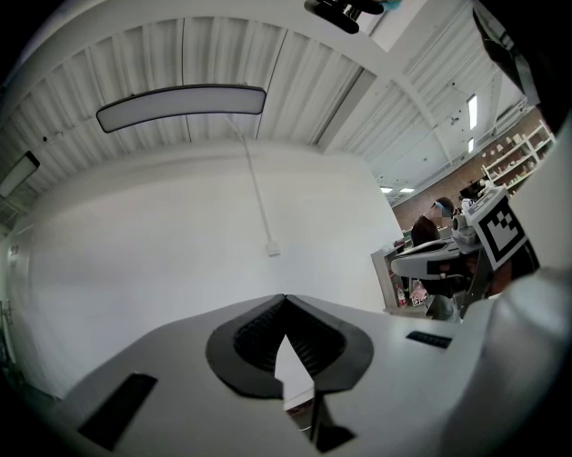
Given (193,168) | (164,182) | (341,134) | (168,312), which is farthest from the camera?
(341,134)

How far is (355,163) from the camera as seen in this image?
1.893 metres

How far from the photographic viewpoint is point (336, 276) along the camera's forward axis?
3.475ft

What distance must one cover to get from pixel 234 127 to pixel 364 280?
1.930 meters

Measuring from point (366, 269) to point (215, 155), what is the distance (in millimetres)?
1819

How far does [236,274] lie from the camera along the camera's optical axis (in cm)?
83.7

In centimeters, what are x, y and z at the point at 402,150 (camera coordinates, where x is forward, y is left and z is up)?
(222.4, -255.2, 170.7)

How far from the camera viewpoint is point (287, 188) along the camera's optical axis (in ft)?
4.069

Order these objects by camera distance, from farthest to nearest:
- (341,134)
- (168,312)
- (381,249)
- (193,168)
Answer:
1. (341,134)
2. (381,249)
3. (193,168)
4. (168,312)

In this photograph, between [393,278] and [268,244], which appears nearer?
[268,244]

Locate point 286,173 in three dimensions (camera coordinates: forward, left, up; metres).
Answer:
(1.307, 0.000, 0.543)

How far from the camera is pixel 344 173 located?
1671 millimetres

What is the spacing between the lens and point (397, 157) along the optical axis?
2.454 m

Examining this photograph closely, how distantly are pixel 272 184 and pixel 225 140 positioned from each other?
0.762 meters

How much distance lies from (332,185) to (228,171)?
3.592 feet

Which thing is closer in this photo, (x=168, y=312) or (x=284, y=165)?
(x=168, y=312)

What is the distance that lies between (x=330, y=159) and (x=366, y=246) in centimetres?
121.4

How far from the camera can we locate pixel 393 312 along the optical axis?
1.014 meters

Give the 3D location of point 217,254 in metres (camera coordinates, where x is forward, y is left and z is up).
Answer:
(0.843, 0.449, -0.175)

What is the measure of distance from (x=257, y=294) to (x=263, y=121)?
5.314ft

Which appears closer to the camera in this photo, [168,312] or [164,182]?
[168,312]

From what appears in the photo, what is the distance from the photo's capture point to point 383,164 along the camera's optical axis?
2619 mm

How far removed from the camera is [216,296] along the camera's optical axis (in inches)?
29.44
